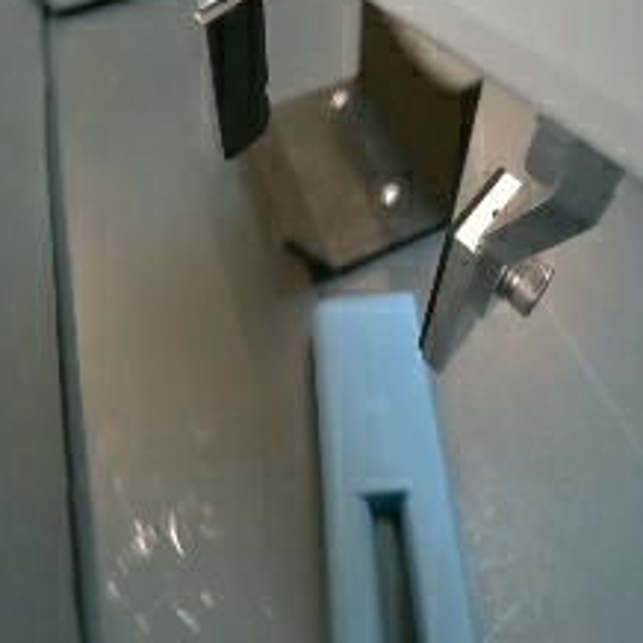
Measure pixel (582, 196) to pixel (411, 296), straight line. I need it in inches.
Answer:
5.6 inches
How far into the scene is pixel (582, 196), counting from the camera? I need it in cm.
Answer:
9.0 centimeters
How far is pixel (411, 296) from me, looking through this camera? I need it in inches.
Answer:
9.1 inches
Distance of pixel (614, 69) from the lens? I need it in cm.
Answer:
6.1 centimeters
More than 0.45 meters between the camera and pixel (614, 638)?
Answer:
no
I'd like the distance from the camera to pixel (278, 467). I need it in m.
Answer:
0.217 meters
